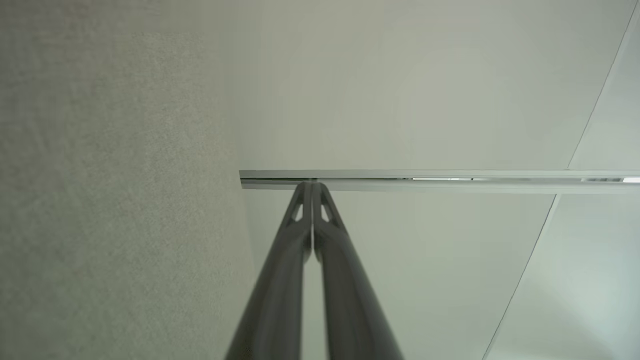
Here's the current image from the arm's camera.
- distant one of the point at (x=466, y=268), the point at (x=546, y=142): point at (x=466, y=268)
- lens-to-point at (x=415, y=66) distance (mm): 615
- farther from lens, the point at (x=204, y=33) or the point at (x=114, y=132): point at (x=204, y=33)
- camera depth of the point at (x=469, y=213) (mm): 732
- estimated depth of the point at (x=448, y=109) (mm): 659
- estimated 3D distance, the point at (x=448, y=109) to the point at (x=466, y=268) (mm): 532
